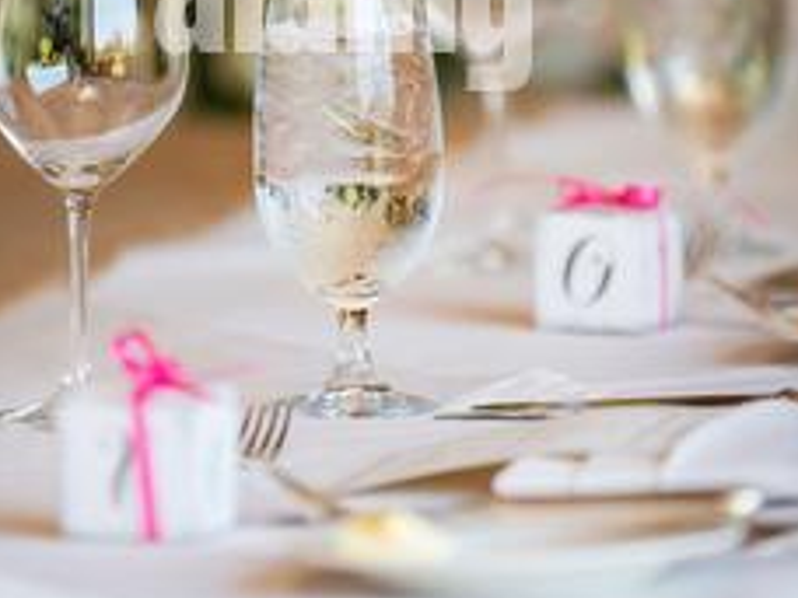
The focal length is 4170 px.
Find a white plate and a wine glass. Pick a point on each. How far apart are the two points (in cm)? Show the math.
White plate: at (554, 547), depth: about 138.6 cm
Wine glass: at (78, 47), depth: about 162.5 cm
Difference in the image plane: about 24.0 cm
Depth difference = 162.5 - 138.6 = 23.9 cm
Distance = sqrt(difference in the image plane^2 + depth difference^2) = sqrt(24.0^2 + 23.9^2) = 33.9 cm
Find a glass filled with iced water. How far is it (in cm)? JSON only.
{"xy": [348, 162], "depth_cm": 160.3}
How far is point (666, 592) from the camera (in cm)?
136.6
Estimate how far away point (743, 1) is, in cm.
205.2
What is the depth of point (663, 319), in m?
1.789
